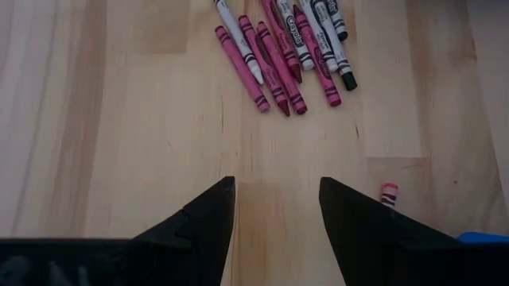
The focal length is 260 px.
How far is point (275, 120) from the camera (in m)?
0.194
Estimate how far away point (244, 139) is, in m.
0.192
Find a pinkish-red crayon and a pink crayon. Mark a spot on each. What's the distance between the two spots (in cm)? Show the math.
Pinkish-red crayon: at (297, 102), depth ≈ 19.0 cm
Pink crayon: at (250, 83), depth ≈ 19.5 cm
Difference in the image plane ≈ 3.9 cm
Depth difference = 19.5 - 19.0 = 0.5 cm
Total distance = sqrt(difference in the image plane^2 + depth difference^2) = sqrt(3.9^2 + 0.5^2) = 3.9 cm
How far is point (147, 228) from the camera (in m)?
0.181
